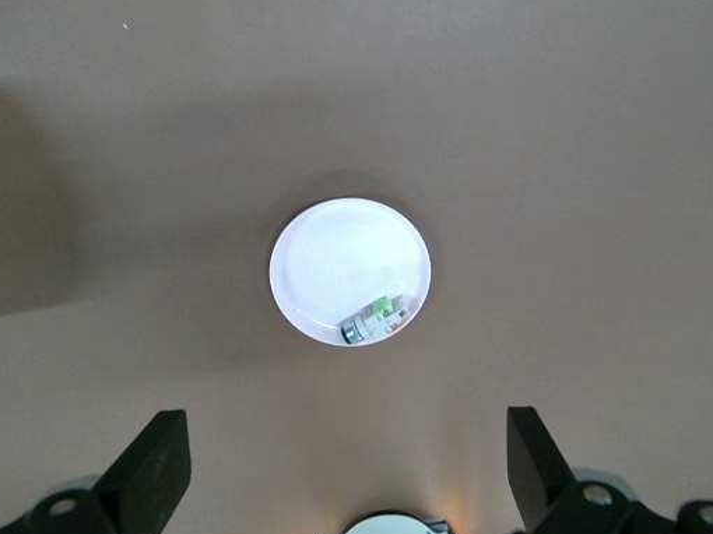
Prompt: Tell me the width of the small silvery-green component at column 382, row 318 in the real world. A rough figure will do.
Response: 39 mm.

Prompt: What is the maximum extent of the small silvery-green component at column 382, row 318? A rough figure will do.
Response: 82 mm.

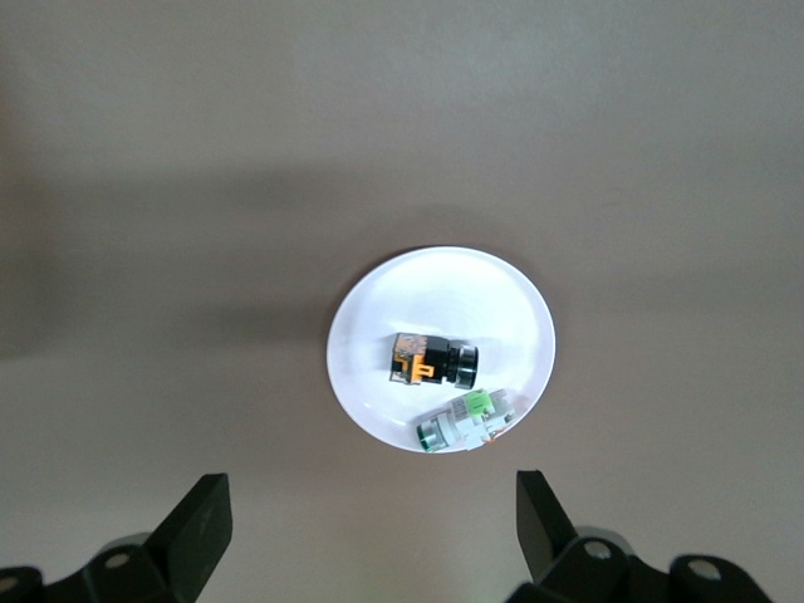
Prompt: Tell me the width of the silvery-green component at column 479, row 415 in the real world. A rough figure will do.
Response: 43 mm.

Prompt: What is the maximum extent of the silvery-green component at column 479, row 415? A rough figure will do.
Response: 80 mm.

